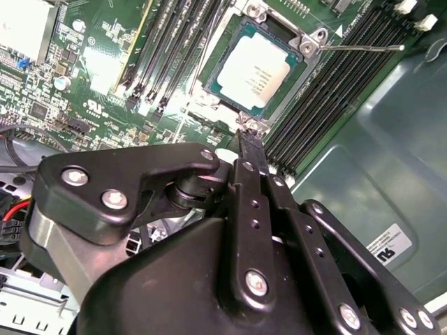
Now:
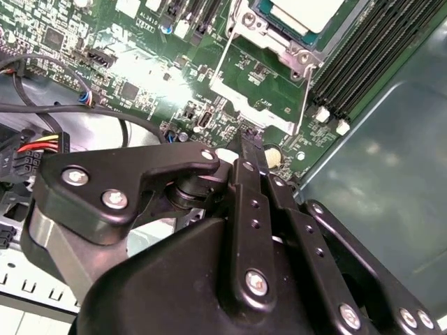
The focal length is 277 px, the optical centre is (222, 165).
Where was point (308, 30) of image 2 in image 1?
[253, 105]
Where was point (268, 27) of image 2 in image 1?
[220, 102]
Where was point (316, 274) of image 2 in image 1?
on the gripper
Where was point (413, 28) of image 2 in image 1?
[344, 102]
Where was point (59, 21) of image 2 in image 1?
[42, 97]
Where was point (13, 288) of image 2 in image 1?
[5, 321]
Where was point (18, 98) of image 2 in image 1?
[9, 156]
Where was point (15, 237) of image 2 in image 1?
[5, 283]
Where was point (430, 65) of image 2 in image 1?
[357, 134]
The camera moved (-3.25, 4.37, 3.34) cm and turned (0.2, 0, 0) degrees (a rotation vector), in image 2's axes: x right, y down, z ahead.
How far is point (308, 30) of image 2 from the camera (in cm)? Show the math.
In image 1: (253, 105)
Lens distortion: small
Without the rotation = (253, 105) rotated by (-0.2, 0, 0) degrees = (253, 106)
Shift in y = 106 - 30 = 76 px
Pixels from centre = 106 - 165 = -59 px
Depth = (focal length * move down - pixels from centre * move ahead) / shift = (277 * 4.37 - (-59) * 3.34) / 76 = (1210.49 - (-197.06)) / 76 = 1407.55 / 76 = 18.5 cm
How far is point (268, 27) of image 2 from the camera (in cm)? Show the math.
In image 1: (220, 102)
Lens distortion: small
Without the rotation = (220, 102) rotated by (-0.2, 0, 0) degrees = (220, 103)
Shift in y = 103 - 27 = 76 px
Pixels from centre = 103 - 165 = -62 px
Depth = (focal length * move down - pixels from centre * move ahead) / shift = (277 * 4.37 - (-62) * 3.34) / 76 = (1210.49 - (-207.08)) / 76 = 1417.57 / 76 = 18.7 cm
